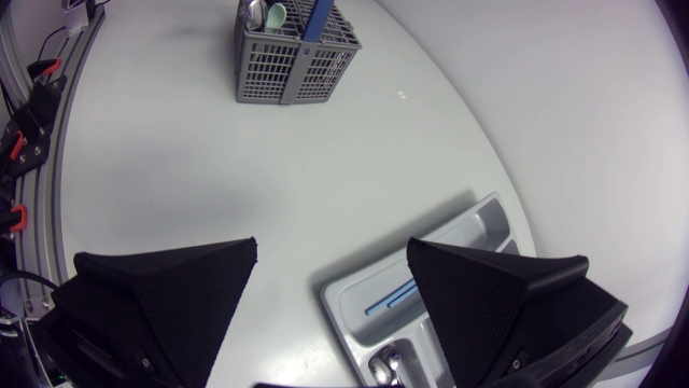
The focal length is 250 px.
Operator: Under 40 centimeters from the camera, the spot at pixel <301, 356>?
Robot: Yep
Operator: Which is farther away in this picture, the spot at pixel <479, 92> or the spot at pixel <359, 179>?
Robot: The spot at pixel <479, 92>
Operator: The spot at pixel <383, 107> — depth?
Robot: Roughly 43.2 centimeters
Operator: Range to the spot at pixel <283, 143>?
Robot: Roughly 31.6 centimeters
Operator: Is the spot at pixel <277, 319> nearer to the camera than the spot at pixel <511, 67>, or the other way round?
Robot: The spot at pixel <277, 319>
